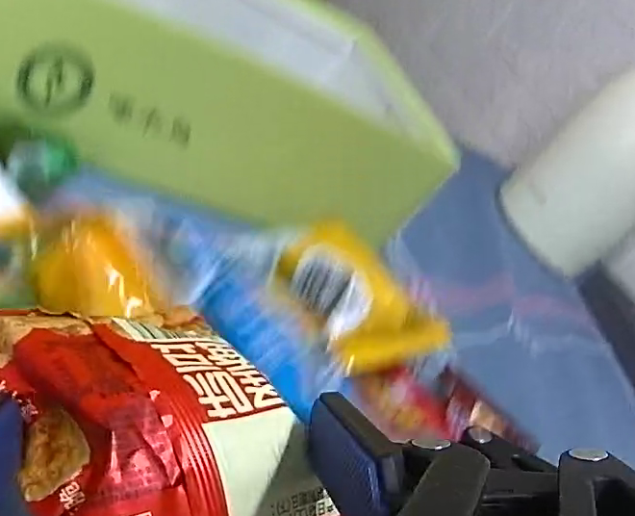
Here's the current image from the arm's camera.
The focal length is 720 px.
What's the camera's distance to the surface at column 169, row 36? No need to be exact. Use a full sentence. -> The surface at column 169, row 36 has a depth from the camera of 30 cm.
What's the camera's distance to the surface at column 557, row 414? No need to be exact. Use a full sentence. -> The surface at column 557, row 414 has a depth from the camera of 51 cm.
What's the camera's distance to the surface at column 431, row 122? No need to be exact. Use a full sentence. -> The surface at column 431, row 122 has a depth from the camera of 44 cm.
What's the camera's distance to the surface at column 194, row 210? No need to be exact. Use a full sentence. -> The surface at column 194, row 210 has a depth from the camera of 38 cm.
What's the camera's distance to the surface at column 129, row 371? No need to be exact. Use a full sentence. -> The surface at column 129, row 371 has a depth from the camera of 13 cm.
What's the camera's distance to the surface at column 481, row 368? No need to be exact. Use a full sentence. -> The surface at column 481, row 368 has a depth from the camera of 47 cm.
